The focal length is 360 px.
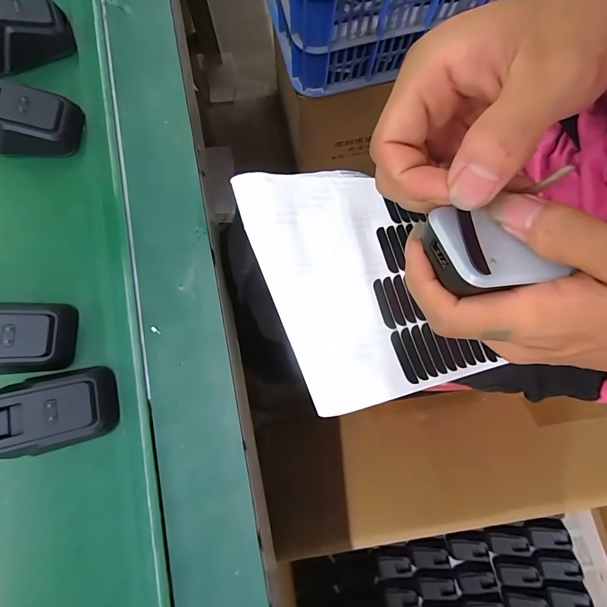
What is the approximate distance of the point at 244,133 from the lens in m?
1.023

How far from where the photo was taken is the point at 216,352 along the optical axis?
0.754 ft

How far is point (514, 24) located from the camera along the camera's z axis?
0.130 metres

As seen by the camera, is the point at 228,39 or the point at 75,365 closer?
the point at 75,365

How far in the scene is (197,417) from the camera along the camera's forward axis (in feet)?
0.731

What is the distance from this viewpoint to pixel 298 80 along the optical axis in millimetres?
608

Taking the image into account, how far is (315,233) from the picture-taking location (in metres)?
0.254

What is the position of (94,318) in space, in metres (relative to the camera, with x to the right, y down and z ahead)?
(-0.140, 0.009, 0.243)

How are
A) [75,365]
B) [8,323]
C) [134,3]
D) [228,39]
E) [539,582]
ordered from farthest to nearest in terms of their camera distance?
[228,39] > [539,582] > [134,3] > [75,365] > [8,323]

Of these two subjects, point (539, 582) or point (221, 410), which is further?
point (539, 582)

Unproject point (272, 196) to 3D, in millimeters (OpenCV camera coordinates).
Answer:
(-21, -76, 246)

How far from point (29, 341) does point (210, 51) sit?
1.015 meters

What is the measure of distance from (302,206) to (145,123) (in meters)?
0.130

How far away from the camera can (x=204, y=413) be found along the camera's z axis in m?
0.223

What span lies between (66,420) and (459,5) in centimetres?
70.3

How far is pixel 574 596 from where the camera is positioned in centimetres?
63.7

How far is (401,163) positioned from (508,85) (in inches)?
1.88

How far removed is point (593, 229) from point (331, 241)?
0.152m

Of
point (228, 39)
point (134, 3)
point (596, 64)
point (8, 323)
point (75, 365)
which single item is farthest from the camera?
point (228, 39)

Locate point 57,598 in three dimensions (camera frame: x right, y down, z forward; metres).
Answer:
(-1.007, 1.197, 1.571)

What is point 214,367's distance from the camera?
0.748 ft

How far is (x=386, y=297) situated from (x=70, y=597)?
82.45 inches
